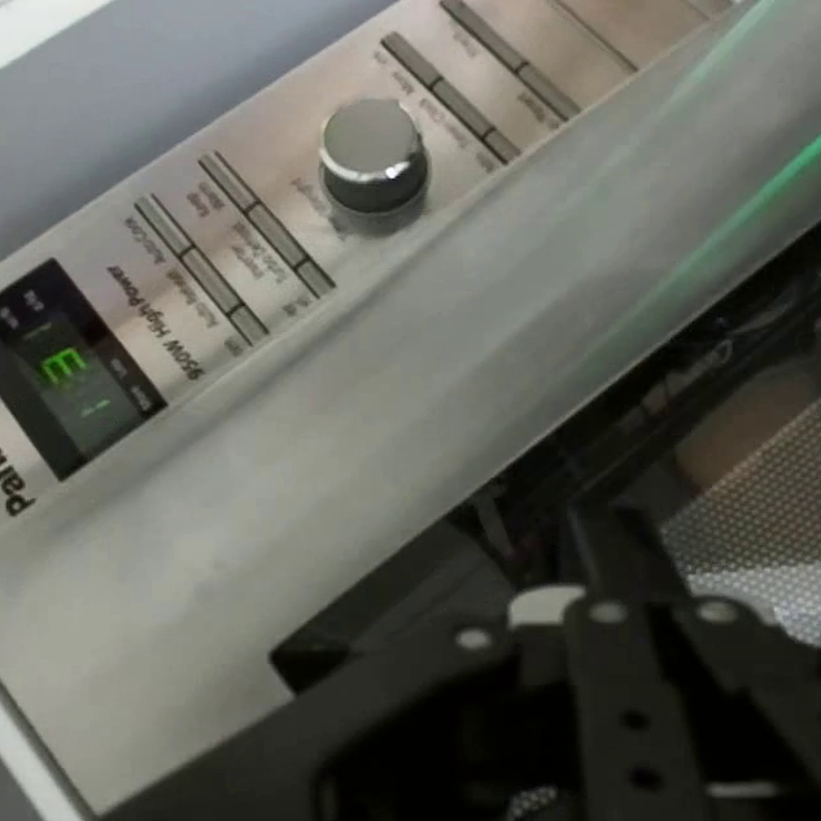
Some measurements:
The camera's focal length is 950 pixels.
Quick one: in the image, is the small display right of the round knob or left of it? left
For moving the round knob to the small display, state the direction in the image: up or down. down
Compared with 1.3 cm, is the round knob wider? yep
